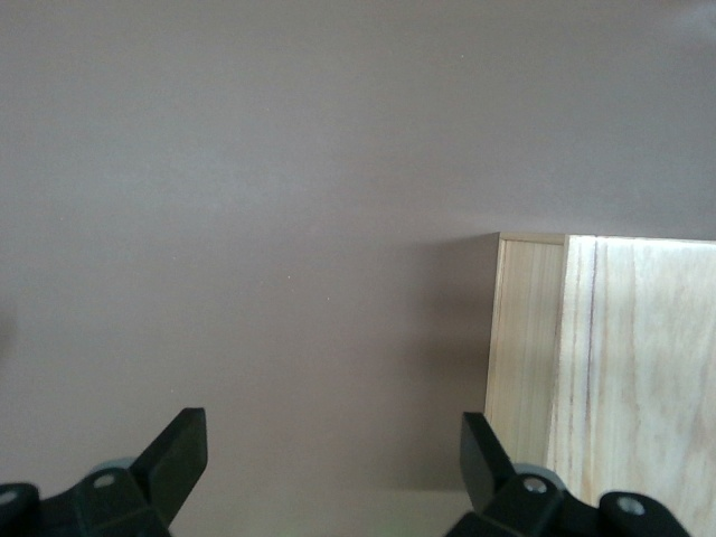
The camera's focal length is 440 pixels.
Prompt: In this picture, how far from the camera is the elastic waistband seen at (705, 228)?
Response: I can't find the elastic waistband in this picture.

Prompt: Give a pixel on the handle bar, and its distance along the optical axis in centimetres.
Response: I can't spot any handle bar.

